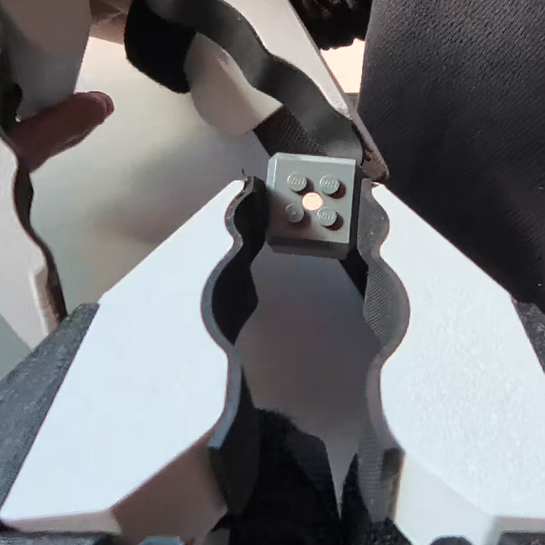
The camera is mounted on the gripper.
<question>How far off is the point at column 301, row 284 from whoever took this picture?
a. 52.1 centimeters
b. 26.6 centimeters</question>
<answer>b</answer>
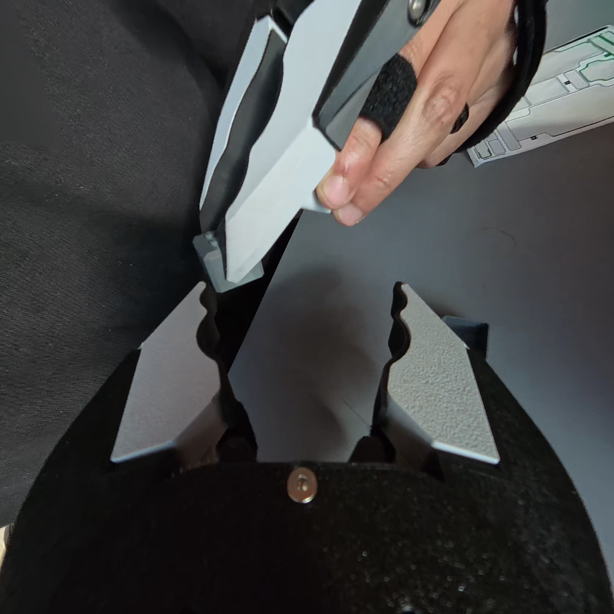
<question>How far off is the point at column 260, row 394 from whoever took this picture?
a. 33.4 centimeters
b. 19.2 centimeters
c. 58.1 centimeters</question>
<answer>b</answer>
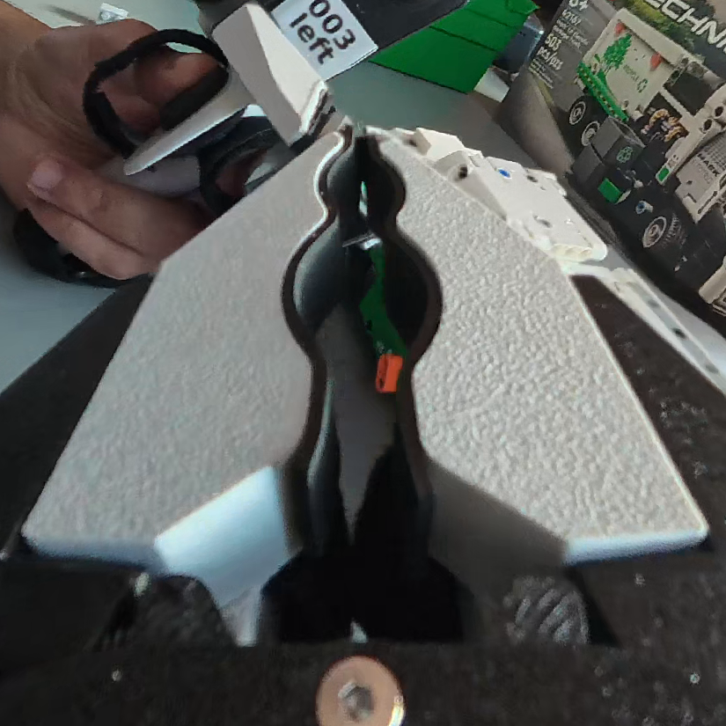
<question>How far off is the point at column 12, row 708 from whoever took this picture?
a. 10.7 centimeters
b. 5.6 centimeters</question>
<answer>b</answer>
